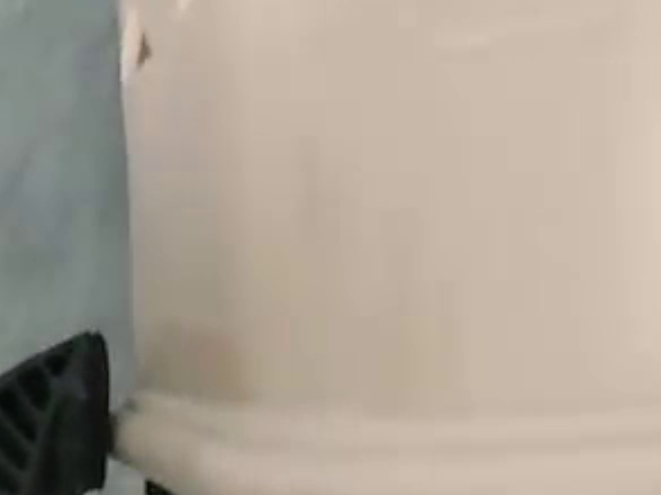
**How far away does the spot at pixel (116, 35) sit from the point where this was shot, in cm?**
17.5 centimetres

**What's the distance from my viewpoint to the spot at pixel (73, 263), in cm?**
17.6 centimetres

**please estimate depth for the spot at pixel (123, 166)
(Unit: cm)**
17.6 centimetres

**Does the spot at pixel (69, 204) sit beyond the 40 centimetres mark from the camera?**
no

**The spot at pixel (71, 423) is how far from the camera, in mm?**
116 millimetres

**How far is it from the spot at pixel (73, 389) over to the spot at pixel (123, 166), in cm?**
6.6 centimetres

